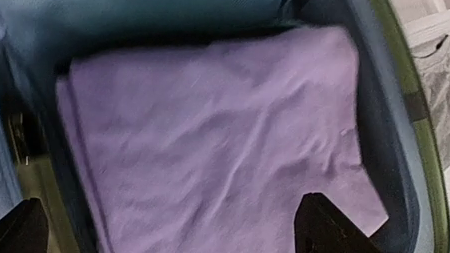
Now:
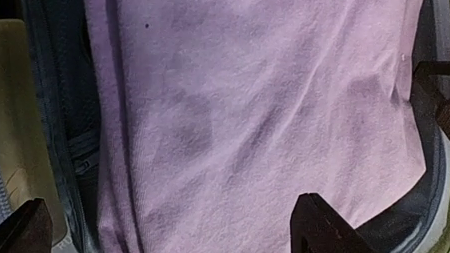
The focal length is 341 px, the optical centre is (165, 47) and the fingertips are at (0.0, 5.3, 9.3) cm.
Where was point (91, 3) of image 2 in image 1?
[76, 158]
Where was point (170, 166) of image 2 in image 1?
[132, 240]
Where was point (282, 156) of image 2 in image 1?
[218, 229]
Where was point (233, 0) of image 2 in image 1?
[155, 146]
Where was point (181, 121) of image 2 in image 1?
[134, 216]
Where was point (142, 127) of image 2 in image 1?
[110, 221]
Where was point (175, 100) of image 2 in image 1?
[127, 205]
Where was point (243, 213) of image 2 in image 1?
out of view
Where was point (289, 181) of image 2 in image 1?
[229, 244]
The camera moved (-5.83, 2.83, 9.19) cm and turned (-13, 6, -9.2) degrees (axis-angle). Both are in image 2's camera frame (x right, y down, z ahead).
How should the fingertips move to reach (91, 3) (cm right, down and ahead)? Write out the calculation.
Same point in image 1: (76, 158)
Lens distortion: too large to triangulate
Depth by eye: about 11.4 cm
Right of the camera = (x - centre x) * depth / focal length = (91 - 165) * 11.4 / 341 = -2.5 cm
Down from the camera = (y - centre y) * depth / focal length = (3 - 47) * 11.4 / 341 = -1.5 cm
Offset = (right, down, depth) - fingertips = (-2.5, -1.5, 11.4) - (0.0, 5.3, 9.3) = (-2.5, -6.8, 2.1) cm
Between the fingers? no
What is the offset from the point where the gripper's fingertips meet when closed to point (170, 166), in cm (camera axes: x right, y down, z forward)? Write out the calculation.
Same point in image 1: (132, 240)
Lens distortion: too large to triangulate
Depth by eye: about 12.2 cm
Right of the camera = (x - centre x) * depth / focal length = (170 - 165) * 12.2 / 341 = 0.2 cm
Down from the camera = (y - centre y) * depth / focal length = (166 - 47) * 12.2 / 341 = 4.3 cm
Offset = (right, down, depth) - fingertips = (0.2, 4.3, 12.2) - (0.0, 5.3, 9.3) = (0.2, -1.0, 2.9) cm
Between the fingers? no
